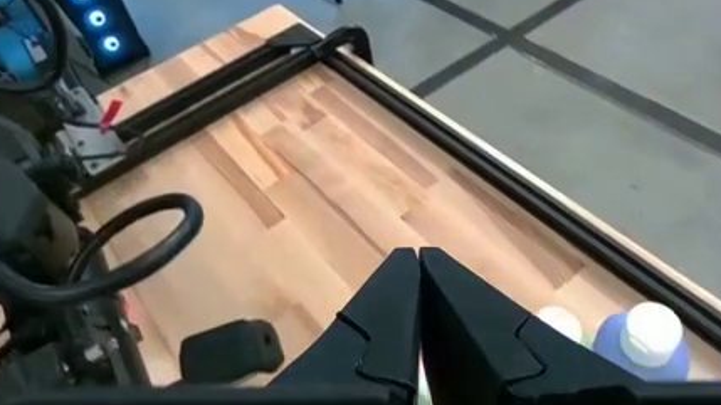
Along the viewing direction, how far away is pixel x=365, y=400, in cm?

Close to 3.4 cm.

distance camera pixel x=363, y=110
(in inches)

Close to 27.0 in.

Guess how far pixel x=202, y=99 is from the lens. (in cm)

About 73.2 cm from the camera.

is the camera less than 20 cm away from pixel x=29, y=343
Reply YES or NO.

NO

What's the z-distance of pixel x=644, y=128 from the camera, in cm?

172.6 cm or so.

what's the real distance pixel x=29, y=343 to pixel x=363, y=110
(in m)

It comes to 0.475 m.

